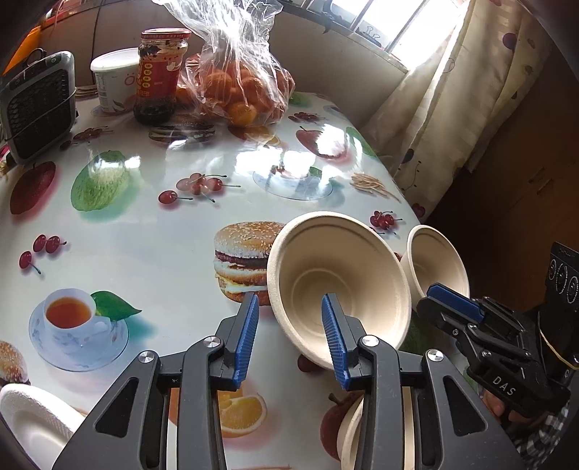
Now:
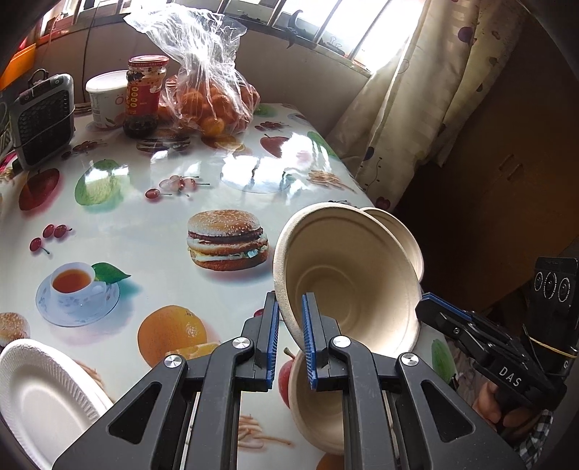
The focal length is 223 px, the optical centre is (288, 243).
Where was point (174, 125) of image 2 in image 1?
[195, 110]
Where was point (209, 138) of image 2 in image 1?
[238, 127]
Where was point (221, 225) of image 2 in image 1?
[257, 242]
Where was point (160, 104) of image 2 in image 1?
[179, 85]
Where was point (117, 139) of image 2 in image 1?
[126, 125]
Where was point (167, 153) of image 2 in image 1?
[185, 143]
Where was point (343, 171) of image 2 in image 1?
[385, 175]
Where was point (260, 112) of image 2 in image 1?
[293, 102]
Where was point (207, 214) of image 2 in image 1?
[239, 227]
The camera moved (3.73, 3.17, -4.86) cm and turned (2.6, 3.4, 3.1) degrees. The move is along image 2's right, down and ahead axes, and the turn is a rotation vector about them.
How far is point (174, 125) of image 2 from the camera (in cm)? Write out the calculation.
Match in image 1: (195, 110)
Lens distortion: too large to triangulate
Depth by eye ≈ 31.1 cm
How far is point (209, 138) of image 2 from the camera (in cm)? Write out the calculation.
Match in image 1: (238, 127)
Lens distortion: too large to triangulate
Depth by eye ≈ 34.3 cm
